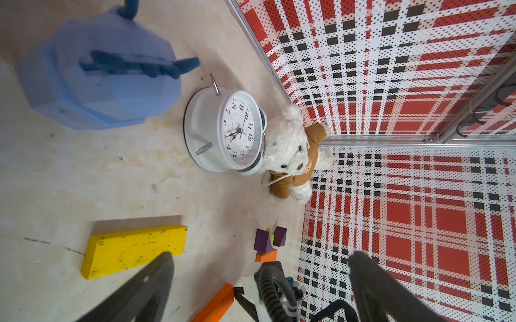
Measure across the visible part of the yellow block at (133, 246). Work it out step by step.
Actual size ≈ 3.2 cm
Edges: (131, 230), (136, 266)
Apparent size = √((136 − 131)² + (266 − 230)²) = 36 px
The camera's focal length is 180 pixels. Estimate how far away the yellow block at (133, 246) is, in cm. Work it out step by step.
Depth = focal length × actual size ÷ apparent size = 180 × 3.2 ÷ 36 = 16.0 cm
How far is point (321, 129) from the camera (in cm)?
43.9
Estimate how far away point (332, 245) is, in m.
0.725
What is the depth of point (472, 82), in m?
0.400
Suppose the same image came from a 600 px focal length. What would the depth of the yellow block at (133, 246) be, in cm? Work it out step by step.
Depth = focal length × actual size ÷ apparent size = 600 × 3.2 ÷ 36 = 53.3 cm
